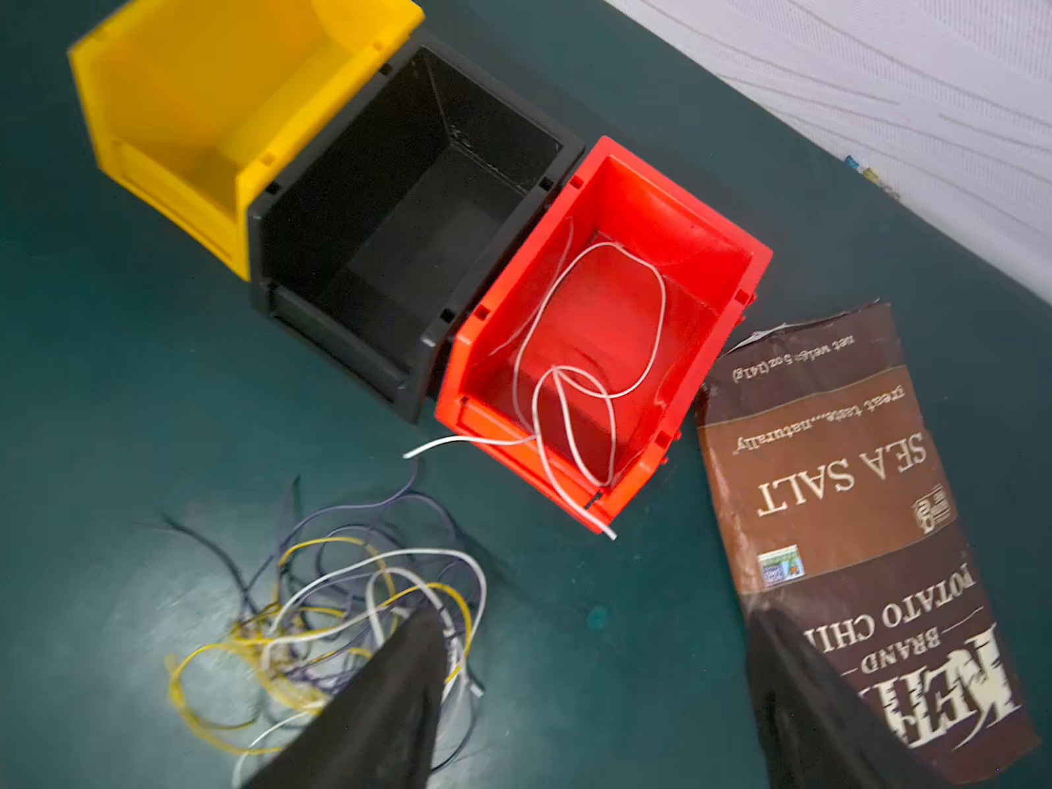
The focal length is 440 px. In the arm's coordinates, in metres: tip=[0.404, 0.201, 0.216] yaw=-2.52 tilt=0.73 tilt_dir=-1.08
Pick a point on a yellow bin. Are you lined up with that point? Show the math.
Yellow bin: at (212, 83)
Spot straight below the gripper: (558, 551)
Offset right in the image ≈ -0.232 m
Offset up in the image ≈ 0.271 m
Image right, in the arm's axes = (cos(yaw), sin(yaw)) = (cos(-2.52), sin(-2.52)) = (-0.813, -0.582)
Image up, in the arm's axes = (-sin(yaw), cos(yaw)) = (0.582, -0.813)
Move = offset right × image right + offset up × image up = -0.232 × (-0.813, -0.582) + 0.271 × (0.582, -0.813) = (0.346, -0.085) m
New position = tip + move = (0.404, 0.201) + (0.346, -0.085) = (0.750, 0.116) m
Length of the move = √(0.346² + (-0.085)²) = 0.356 m
Lined up (within 0.02 m)? 0.356 ≥ 0.02, so no
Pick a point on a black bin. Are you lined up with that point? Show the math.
Black bin: at (392, 220)
Spot straight below the gripper: (558, 551)
Offset right in the image ≈ -0.125 m
Offset up in the image ≈ 0.212 m
Image right, in the arm's axes = (cos(yaw), sin(yaw)) = (cos(-2.52), sin(-2.52)) = (-0.813, -0.582)
Image up, in the arm's axes = (-sin(yaw), cos(yaw)) = (0.582, -0.813)
Move = offset right × image right + offset up × image up = -0.125 × (-0.813, -0.582) + 0.212 × (0.582, -0.813) = (0.225, -0.100) m
New position = tip + move = (0.404, 0.201) + (0.225, -0.100) = (0.629, 0.101) m
Length of the move = √(0.225² + (-0.100)²) = 0.246 m
Lined up (within 0.02 m)? 0.246 ≥ 0.02, so no
